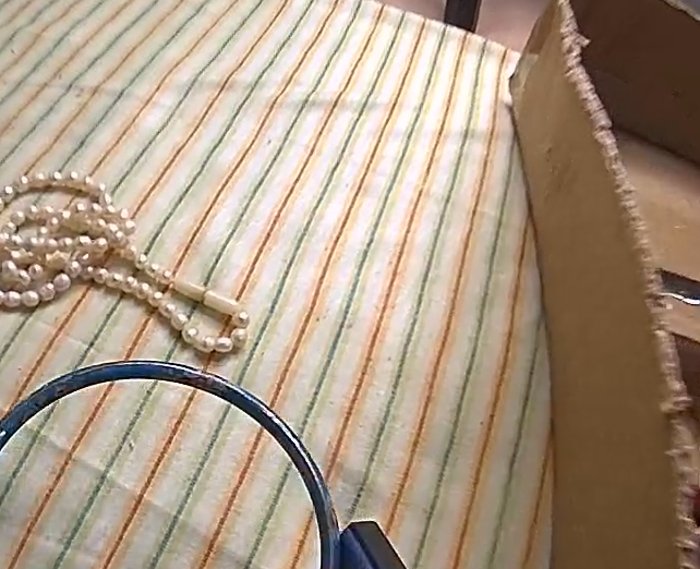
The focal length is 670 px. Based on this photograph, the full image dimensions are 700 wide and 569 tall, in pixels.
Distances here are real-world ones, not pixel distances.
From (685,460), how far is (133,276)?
0.452ft

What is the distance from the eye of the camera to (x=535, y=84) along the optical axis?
221mm

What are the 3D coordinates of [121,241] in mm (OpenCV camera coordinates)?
(-60, -12, 171)

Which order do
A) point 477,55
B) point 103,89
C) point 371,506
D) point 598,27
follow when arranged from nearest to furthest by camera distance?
point 371,506 → point 103,89 → point 598,27 → point 477,55

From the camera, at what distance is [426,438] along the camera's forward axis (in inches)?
6.54

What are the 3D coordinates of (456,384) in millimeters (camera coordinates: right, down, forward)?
(29, 26, 178)

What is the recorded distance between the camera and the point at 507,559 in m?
0.154

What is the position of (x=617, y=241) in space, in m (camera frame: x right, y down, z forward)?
(0.062, -0.011, 0.145)

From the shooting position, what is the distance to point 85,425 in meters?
0.144

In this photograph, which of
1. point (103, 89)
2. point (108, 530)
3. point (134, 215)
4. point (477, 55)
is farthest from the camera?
point (477, 55)

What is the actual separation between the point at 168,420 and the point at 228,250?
54 mm

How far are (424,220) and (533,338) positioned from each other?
49mm

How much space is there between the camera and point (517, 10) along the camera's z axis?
33.7cm

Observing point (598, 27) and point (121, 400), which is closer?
point (121, 400)

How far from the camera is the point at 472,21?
0.998ft

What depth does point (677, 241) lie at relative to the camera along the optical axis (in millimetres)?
232

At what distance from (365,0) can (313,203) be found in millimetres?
126

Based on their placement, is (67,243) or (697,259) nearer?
(67,243)

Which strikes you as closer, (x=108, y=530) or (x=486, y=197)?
(x=108, y=530)

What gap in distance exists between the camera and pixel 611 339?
0.473ft

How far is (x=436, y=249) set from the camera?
20.4 cm

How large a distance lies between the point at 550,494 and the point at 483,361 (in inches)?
1.60

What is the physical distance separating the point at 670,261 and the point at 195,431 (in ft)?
0.576
